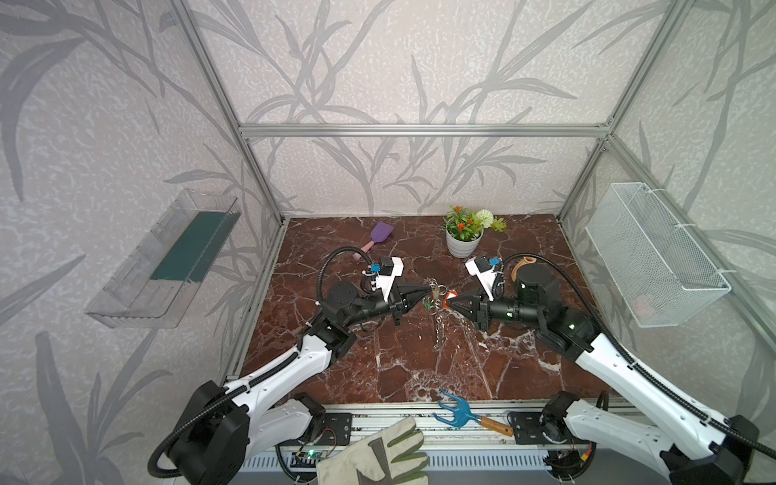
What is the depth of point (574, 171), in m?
1.111
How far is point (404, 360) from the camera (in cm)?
86.2
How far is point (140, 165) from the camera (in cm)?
63.4
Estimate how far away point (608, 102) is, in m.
0.914
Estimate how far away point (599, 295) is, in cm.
105.2
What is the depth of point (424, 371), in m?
0.845
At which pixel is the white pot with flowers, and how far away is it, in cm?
(464, 231), 99.3 cm
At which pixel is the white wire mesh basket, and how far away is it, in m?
(673, 286), 0.617 m
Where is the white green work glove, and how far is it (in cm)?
(393, 456), 70.9 cm
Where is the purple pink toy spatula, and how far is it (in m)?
(381, 231), 1.175 m
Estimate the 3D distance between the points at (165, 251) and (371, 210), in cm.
71.3
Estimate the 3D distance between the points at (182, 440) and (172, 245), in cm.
47.7
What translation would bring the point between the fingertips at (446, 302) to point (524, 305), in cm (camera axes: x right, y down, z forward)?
13.9, -1.1, -8.9
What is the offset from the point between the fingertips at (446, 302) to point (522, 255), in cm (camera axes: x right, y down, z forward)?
15.0, -10.8, -5.3
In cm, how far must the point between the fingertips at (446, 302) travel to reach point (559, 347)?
23.9
